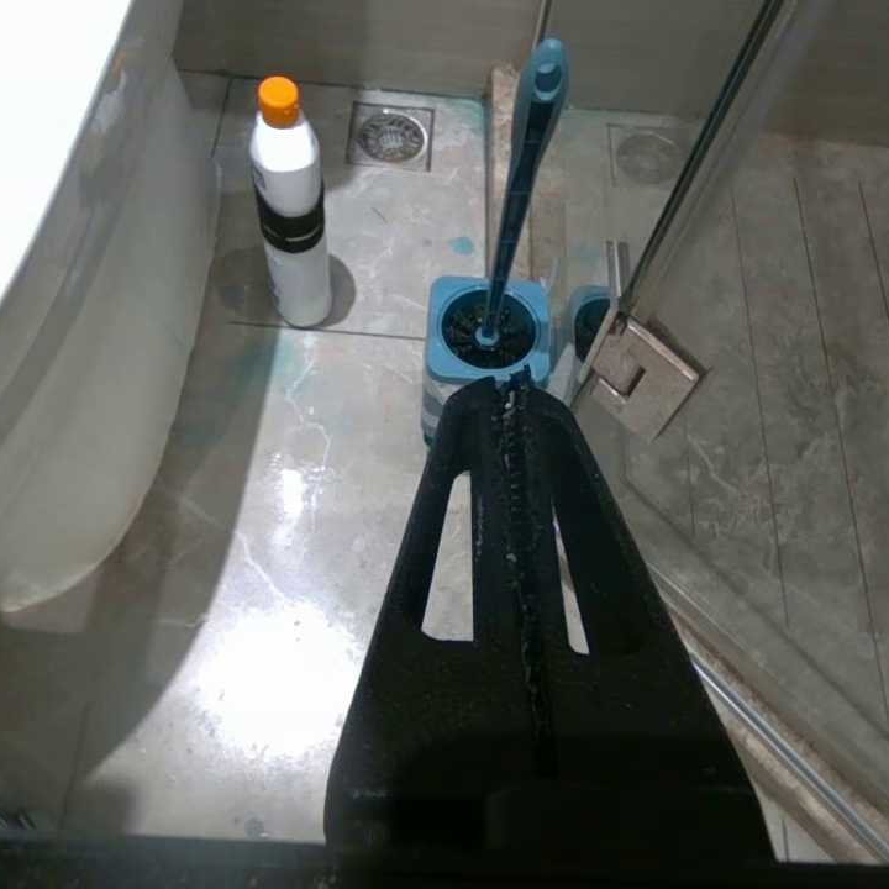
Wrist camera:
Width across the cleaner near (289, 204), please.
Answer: 5.8 cm
